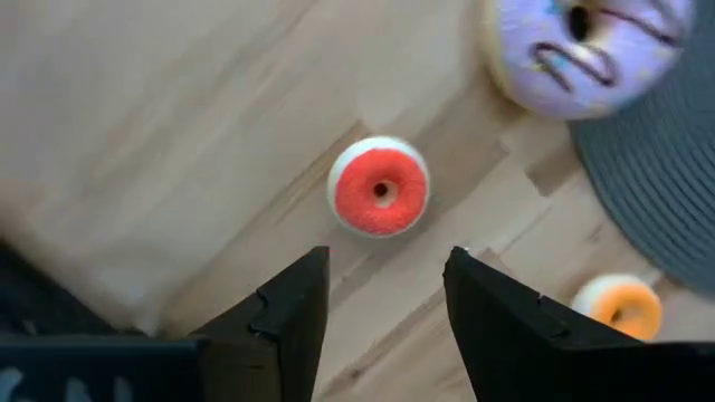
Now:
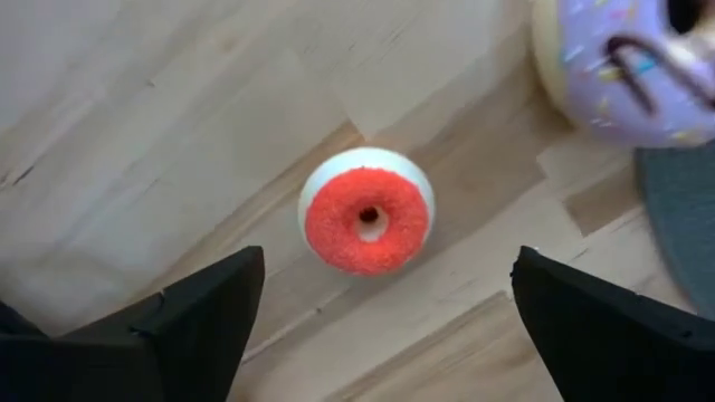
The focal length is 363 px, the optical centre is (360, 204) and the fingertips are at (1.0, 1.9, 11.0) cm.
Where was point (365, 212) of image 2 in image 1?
[378, 186]
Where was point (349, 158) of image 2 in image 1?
[363, 144]
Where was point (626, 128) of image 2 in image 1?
[555, 104]
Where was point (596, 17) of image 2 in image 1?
[523, 32]
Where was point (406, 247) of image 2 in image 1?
[412, 207]
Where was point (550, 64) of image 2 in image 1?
[498, 65]
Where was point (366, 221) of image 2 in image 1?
[379, 195]
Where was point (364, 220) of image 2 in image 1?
[378, 194]
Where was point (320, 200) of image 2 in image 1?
[345, 175]
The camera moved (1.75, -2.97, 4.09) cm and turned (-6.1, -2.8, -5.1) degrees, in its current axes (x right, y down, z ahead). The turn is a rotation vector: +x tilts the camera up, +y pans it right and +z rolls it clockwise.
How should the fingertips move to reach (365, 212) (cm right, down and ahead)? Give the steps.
In image 1: (378, 186)
Lens distortion: small
Without the rotation = (378, 186) rotated by (6.1, 2.8, 5.1) degrees = (399, 149)
Parallax in y = 149 − 212 = -63 px
Pixels from centre = 149 − 204 = -55 px
Depth = (focal length × move down − pixels from centre × move ahead) / parallax = (363 × (-2.97) − (-55) × 4.09) / (-63) = (-1078.11 − (-224.95)) / (-63) = -853.16 / (-63) = 13.5 cm
Right of the camera = (x − centre x) × depth / focal length = (365 − 360) × 13.5 / 363 = 0.2 cm
Down from the camera = (y − centre y) × depth / focal length = (212 − 204) × 13.5 / 363 = 0.3 cm
From the fingertips = (right, down, depth) − fingertips = (0.2, 0.3, 13.5) − (1.0, 1.9, 11.0) = (-0.8, -1.6, 2.5) cm
Between the fingers? no
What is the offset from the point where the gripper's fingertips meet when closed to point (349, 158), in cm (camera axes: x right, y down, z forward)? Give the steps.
In image 1: (363, 144)
Lens distortion: small
Without the rotation = (363, 144) rotated by (6.1, 2.8, 5.1) degrees = (388, 105)
Parallax in y = 105 − 158 = -53 px
Pixels from centre = 105 − 204 = -99 px
Depth = (focal length × move down − pixels from centre × move ahead) / parallax = (363 × (-2.97) − (-99) × 4.09) / (-53) = (-1078.11 − (-404.91)) / (-53) = -673.2 / (-53) = 12.7 cm
Right of the camera = (x − centre x) × depth / focal length = (349 − 360) × 12.7 / 363 = -0.4 cm
Down from the camera = (y − centre y) × depth / focal length = (158 − 204) × 12.7 / 363 = -1.6 cm
From the fingertips = (right, down, depth) − fingertips = (-0.4, -1.6, 12.7) − (1.0, 1.9, 11.0) = (-1.4, -3.5, 1.7) cm
Between the fingers? no
